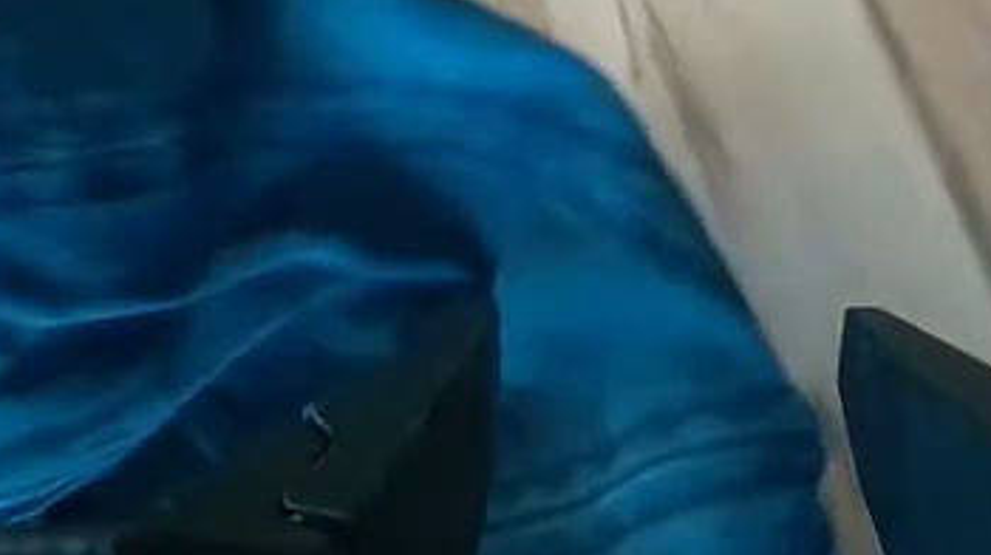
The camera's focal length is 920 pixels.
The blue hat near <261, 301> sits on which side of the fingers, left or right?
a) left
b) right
a)
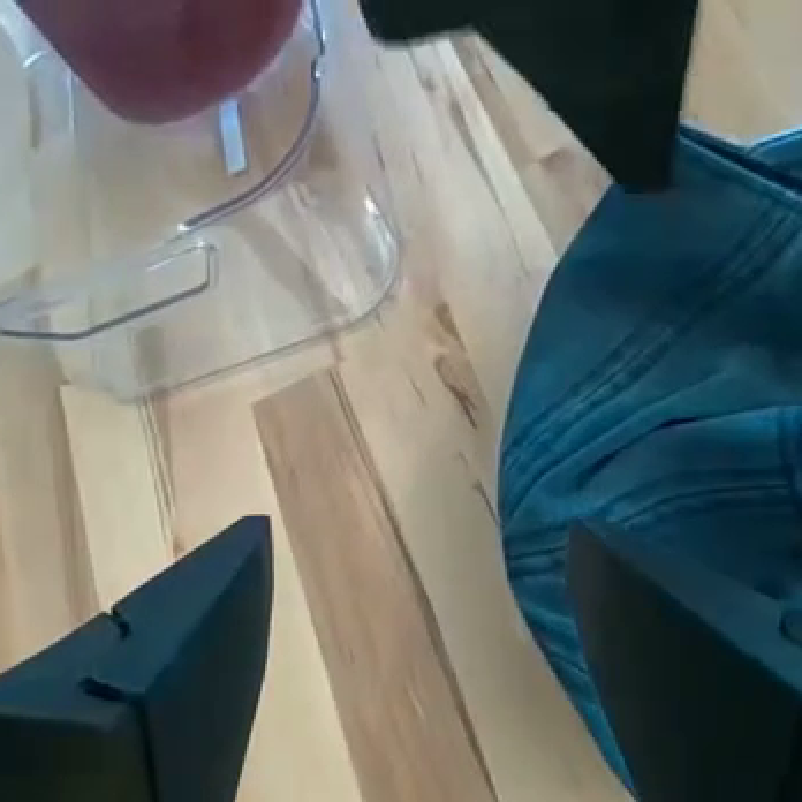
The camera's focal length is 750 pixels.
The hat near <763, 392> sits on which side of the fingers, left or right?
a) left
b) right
b)
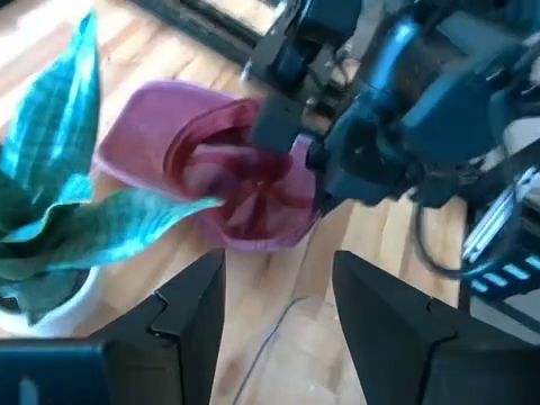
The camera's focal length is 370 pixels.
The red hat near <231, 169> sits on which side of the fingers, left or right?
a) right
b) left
b)
